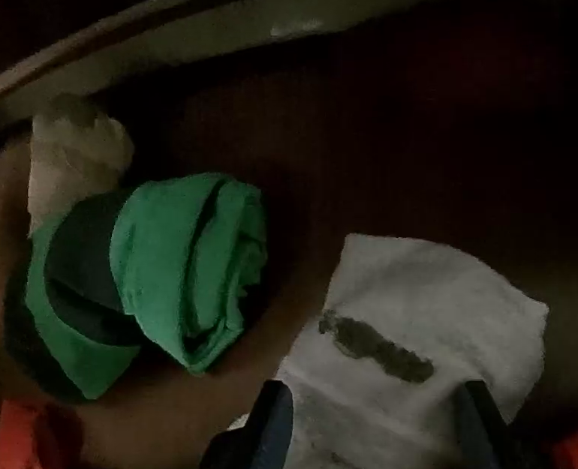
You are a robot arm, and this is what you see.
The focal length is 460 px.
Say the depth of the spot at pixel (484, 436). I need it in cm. ~8.9 cm.
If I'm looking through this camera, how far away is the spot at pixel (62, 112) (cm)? ~19.8 cm.
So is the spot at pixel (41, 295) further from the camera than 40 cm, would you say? No.
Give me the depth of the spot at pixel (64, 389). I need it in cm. ~16.1 cm.
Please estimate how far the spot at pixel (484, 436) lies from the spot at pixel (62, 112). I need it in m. ~0.213 m.
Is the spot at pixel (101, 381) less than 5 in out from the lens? No.
